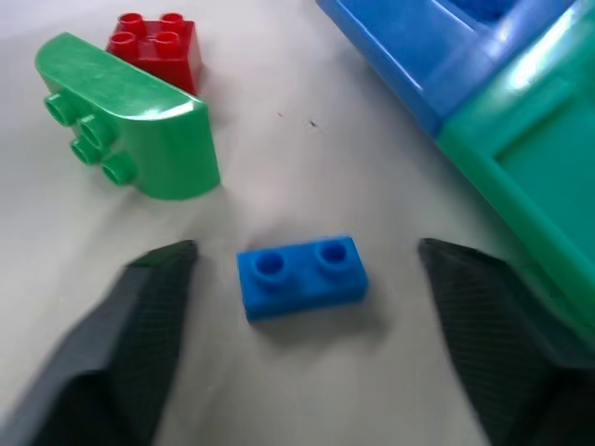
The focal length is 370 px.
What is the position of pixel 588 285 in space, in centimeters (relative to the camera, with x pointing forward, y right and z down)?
(6.7, 5.5, 1.2)

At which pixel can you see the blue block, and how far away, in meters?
[301,276], 0.091 meters

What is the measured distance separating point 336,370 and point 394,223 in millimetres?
47

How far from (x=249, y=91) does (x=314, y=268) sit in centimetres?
9.1

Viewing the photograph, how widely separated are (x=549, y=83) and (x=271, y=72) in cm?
10.8

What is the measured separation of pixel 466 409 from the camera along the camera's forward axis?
0.264 feet

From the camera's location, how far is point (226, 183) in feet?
0.401

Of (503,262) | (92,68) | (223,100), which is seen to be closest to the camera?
(503,262)

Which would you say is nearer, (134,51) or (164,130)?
(164,130)

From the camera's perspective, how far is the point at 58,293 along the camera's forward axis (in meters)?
0.097

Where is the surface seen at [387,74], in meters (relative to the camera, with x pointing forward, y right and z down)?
(0.110, 0.029, -0.044)

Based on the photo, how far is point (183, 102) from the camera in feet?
0.323

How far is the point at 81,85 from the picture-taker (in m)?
0.104

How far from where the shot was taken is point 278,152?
0.130 meters

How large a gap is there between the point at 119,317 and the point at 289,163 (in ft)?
0.260

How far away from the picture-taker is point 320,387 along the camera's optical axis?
85 millimetres

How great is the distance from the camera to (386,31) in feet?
0.366
